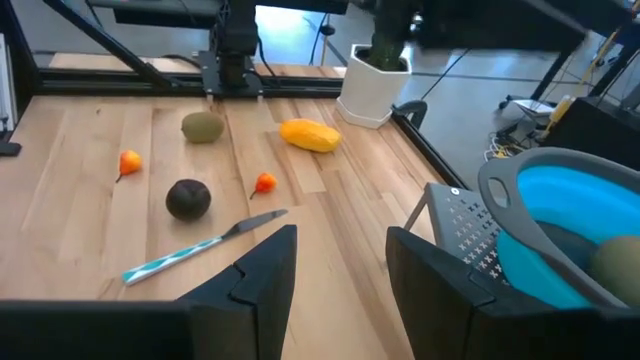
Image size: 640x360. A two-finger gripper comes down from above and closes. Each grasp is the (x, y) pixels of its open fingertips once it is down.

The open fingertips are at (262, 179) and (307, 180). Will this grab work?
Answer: No

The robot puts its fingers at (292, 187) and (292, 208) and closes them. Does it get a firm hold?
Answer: No

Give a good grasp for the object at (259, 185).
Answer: [[243, 185], [286, 189]]

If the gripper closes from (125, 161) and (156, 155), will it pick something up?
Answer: No

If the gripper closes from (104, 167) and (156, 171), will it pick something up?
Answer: Yes

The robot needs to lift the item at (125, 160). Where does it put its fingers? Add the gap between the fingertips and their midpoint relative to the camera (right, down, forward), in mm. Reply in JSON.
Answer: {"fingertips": [[112, 170], [150, 164]], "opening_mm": 52, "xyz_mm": [-285, -22, 495]}

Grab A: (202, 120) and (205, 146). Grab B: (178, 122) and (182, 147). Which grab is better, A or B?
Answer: A

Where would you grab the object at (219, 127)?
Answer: [[179, 132], [226, 132]]

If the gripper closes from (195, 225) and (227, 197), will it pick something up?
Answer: No

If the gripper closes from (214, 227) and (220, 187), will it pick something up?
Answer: No

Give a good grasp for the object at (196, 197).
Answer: [[159, 209], [218, 202]]

